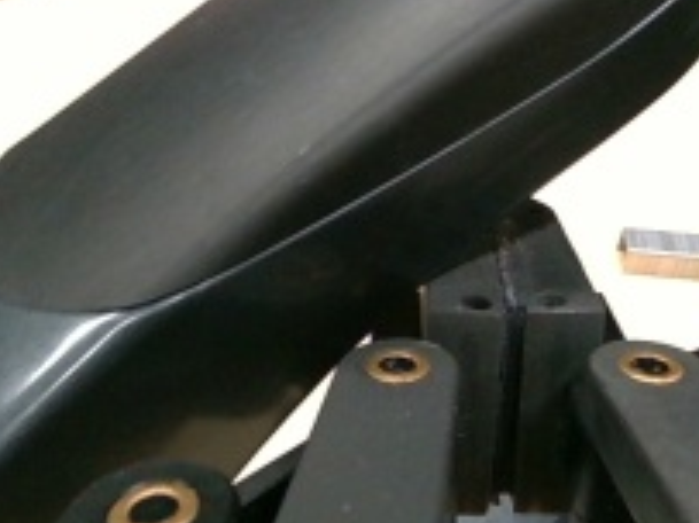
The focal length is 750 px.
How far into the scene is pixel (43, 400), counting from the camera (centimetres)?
Roughly 7.8 centimetres from the viewpoint.

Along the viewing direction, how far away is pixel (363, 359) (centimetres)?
7.8 centimetres, roughly.

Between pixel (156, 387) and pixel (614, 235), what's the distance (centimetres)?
Roughly 20.0 centimetres in a straight line.

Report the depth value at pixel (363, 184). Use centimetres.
Pixel (363, 184) sits about 8.1 centimetres away.

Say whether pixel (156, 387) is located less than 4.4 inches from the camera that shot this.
yep

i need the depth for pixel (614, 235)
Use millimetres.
Roughly 248 millimetres.

